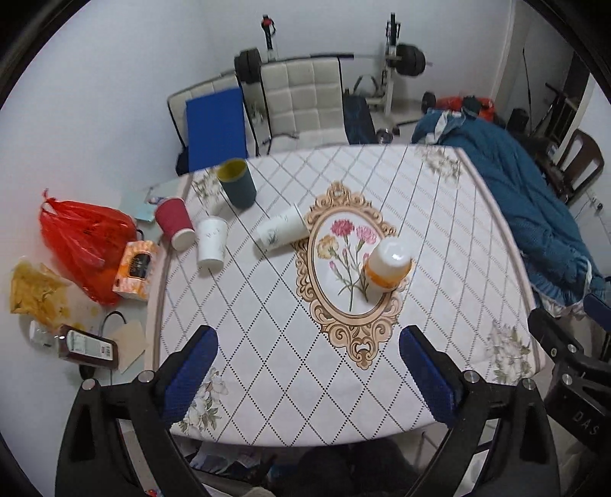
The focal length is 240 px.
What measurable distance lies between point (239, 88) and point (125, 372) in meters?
1.211

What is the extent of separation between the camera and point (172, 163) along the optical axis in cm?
100.4

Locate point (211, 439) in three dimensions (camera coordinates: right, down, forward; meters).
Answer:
(-0.180, 0.340, 0.309)

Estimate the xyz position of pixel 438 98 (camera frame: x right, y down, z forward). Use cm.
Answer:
(148.1, -180.4, 185.7)

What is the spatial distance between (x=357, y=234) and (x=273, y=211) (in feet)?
0.646

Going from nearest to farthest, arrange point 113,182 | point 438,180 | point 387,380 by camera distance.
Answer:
1. point 387,380
2. point 438,180
3. point 113,182

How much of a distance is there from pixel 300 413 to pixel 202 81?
1943mm

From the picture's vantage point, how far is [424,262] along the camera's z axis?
1.433ft

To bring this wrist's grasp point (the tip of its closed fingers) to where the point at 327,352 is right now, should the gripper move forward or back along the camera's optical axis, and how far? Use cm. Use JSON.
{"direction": "forward", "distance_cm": 24.7}

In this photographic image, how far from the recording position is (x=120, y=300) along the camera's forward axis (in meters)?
0.455

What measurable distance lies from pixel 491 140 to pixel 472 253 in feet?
4.555

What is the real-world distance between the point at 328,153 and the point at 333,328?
1.542 ft

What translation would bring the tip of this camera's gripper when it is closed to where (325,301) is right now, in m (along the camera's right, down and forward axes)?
(0.034, 0.046, 0.289)

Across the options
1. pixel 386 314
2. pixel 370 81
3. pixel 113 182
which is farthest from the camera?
pixel 370 81

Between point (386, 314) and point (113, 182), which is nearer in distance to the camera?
point (386, 314)

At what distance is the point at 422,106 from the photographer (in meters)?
1.952

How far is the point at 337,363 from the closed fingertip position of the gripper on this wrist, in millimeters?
283

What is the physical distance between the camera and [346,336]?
1.271ft

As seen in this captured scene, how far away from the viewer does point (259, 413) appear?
33.3 cm

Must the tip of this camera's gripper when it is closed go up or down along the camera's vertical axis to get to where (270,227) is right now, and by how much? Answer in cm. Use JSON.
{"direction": "up", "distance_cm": 9.2}

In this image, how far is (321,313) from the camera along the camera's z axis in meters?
0.411

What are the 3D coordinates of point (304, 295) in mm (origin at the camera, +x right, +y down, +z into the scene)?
(-4, 70, 429)

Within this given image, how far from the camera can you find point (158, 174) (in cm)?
89.3

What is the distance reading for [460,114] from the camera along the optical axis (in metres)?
1.215

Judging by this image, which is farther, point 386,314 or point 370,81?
point 370,81

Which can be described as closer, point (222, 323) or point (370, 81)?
point (222, 323)

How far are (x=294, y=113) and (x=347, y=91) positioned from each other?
1.278 metres
